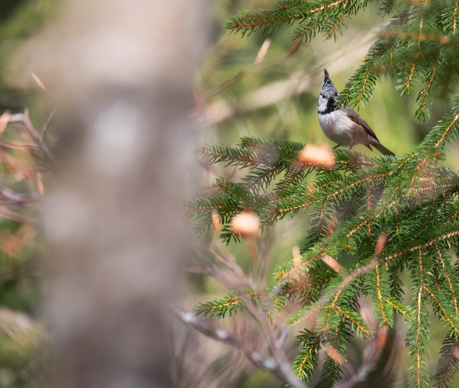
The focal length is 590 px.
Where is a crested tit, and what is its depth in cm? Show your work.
Position in the image: (344, 121)
Edges: (320, 95), (392, 155)
Size in the image = sqrt((392 - 320)**2 + (155 - 95)**2) = 94 px
Physical size ~ 10.3 cm
Distance = focal length * physical size / size in the image = 590 * 10.3 / 94 = 64.6 cm
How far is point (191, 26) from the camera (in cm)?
47.2
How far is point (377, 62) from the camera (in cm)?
47.9
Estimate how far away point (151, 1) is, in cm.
45.6
